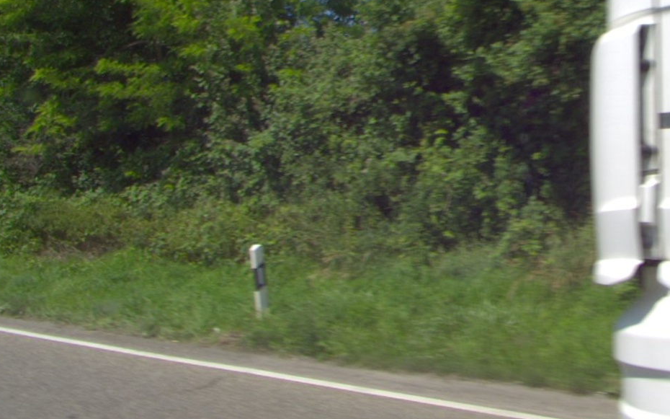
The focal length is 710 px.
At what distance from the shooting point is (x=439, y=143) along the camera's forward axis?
10.7m

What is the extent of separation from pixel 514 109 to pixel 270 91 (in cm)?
606

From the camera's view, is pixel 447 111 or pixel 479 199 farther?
pixel 447 111

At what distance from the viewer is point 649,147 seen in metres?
8.24

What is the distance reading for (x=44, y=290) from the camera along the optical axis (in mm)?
11944

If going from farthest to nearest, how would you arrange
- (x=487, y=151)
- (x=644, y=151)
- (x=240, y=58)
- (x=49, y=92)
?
(x=49, y=92) → (x=240, y=58) → (x=487, y=151) → (x=644, y=151)

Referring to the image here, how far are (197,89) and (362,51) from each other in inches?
178

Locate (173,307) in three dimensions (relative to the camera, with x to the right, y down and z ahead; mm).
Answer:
(-1943, 1164, 9294)

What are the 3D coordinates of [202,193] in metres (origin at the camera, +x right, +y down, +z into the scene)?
(-2.51, -0.30, 14.48)

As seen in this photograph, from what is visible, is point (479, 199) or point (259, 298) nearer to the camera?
point (259, 298)

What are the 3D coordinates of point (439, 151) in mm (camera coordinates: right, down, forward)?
(1666, -899, 11170)

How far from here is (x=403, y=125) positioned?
449 inches

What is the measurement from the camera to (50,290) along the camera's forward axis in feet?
38.4

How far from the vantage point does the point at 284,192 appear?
13.2 meters

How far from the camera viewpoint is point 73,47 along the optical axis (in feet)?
60.2

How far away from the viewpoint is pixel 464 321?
7415 mm

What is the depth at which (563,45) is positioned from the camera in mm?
8422

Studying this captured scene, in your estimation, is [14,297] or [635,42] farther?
[14,297]

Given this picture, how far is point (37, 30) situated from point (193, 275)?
9.50 m

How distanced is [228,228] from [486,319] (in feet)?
20.0

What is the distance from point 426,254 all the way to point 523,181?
171 cm

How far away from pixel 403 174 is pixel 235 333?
4.37 metres

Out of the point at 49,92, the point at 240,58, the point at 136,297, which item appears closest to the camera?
the point at 136,297
